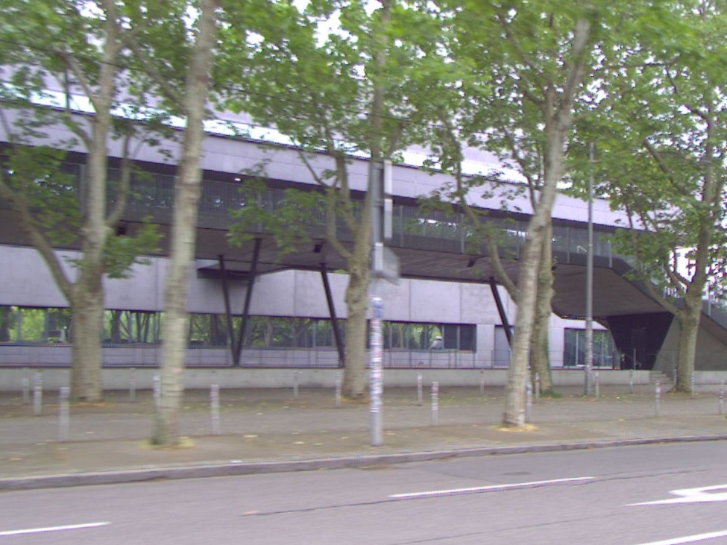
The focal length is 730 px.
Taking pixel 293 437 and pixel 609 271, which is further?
pixel 609 271

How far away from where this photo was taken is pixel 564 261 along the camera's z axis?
35.7m

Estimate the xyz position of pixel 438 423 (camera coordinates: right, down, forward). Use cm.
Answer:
(152, 297, 1480)

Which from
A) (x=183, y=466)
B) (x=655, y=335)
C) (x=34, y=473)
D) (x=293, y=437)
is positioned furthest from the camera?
(x=655, y=335)

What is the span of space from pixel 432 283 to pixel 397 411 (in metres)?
28.3

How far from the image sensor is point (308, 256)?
34.6 metres

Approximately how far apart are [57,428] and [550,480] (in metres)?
8.24

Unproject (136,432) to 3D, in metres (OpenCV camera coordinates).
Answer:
(-3.86, 2.62, 12.33)

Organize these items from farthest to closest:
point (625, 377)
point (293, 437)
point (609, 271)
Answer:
point (609, 271), point (625, 377), point (293, 437)

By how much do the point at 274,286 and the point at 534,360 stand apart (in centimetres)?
1868

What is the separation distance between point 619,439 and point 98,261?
12.2m

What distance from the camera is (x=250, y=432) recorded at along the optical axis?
1293cm

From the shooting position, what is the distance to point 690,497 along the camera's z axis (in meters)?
7.45

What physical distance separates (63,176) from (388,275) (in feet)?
36.4

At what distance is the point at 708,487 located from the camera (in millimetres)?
7975

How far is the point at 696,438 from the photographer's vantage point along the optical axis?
13.9m

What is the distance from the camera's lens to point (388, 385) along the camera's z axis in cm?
2622

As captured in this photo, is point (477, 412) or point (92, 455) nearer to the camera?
point (92, 455)

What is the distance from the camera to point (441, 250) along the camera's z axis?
32.5 meters

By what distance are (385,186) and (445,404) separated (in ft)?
27.3

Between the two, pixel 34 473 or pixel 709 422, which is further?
pixel 709 422

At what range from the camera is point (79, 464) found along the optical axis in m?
9.47

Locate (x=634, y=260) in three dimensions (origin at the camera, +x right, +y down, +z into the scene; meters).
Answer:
(11.43, -0.46, 31.01)
